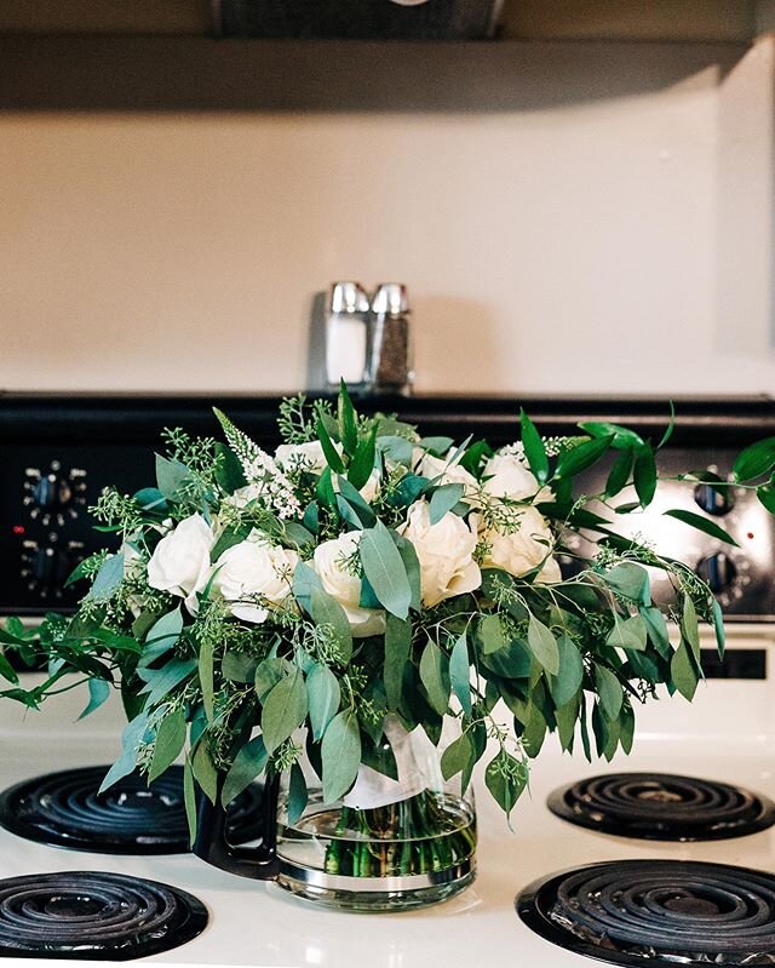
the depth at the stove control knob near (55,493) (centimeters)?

The stove control knob near (55,493) sits about 181.6 cm away.

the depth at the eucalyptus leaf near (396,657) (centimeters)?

The eucalyptus leaf near (396,657) sits about 128.1 cm away.

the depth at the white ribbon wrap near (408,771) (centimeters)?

The white ribbon wrap near (408,771) sits about 135.4 cm away.

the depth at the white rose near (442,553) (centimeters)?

The white rose near (442,553) sits about 128.2 cm away.

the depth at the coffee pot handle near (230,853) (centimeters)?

The coffee pot handle near (230,853) sits about 136.7 cm away.

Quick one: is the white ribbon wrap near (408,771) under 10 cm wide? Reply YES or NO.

YES

